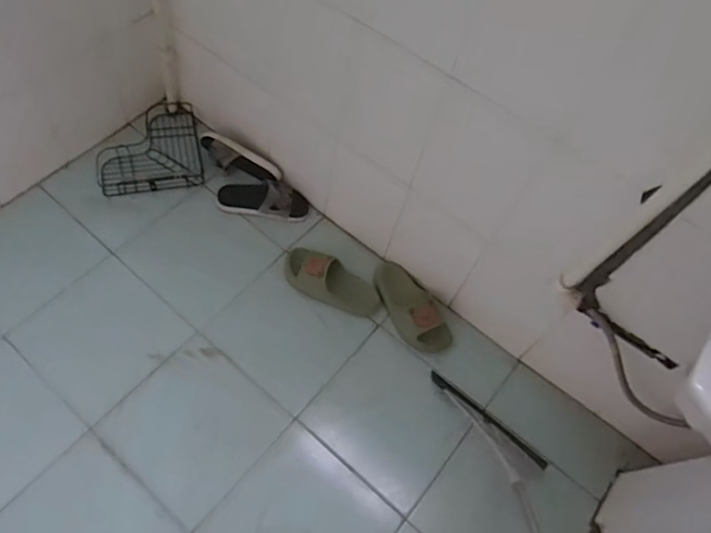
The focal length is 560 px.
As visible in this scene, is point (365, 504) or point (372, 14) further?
point (365, 504)

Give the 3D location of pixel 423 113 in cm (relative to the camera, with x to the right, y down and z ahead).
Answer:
(12.4, -28.2, 104.0)

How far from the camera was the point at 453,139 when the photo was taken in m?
1.041

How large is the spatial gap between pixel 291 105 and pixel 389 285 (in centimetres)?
49.9

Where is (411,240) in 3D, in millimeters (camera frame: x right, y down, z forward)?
(129, -61, 1311)

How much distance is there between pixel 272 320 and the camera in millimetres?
1285

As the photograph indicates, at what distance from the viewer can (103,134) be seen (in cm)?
153.3

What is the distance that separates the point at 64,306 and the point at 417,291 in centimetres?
84.2

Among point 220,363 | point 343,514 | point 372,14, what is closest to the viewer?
point 372,14

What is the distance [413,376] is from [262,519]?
0.441 m

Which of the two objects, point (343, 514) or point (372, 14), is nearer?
point (372, 14)

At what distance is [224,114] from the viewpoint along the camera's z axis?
5.054 feet

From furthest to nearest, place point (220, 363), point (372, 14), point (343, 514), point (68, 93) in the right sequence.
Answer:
point (68, 93) > point (220, 363) > point (343, 514) > point (372, 14)

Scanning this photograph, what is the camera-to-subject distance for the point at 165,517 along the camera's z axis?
1058 mm

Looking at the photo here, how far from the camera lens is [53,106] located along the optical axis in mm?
1411

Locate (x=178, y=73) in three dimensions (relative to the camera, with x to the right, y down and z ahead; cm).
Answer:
(-49.4, -53.8, 152.3)

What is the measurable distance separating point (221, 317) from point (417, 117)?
628 mm

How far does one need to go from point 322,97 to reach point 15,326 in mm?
881

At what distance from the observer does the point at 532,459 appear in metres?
1.191

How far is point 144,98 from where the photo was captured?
5.138ft

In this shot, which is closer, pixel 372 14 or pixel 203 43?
pixel 372 14

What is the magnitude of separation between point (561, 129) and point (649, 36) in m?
0.176

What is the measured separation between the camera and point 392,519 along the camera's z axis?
1.123 metres
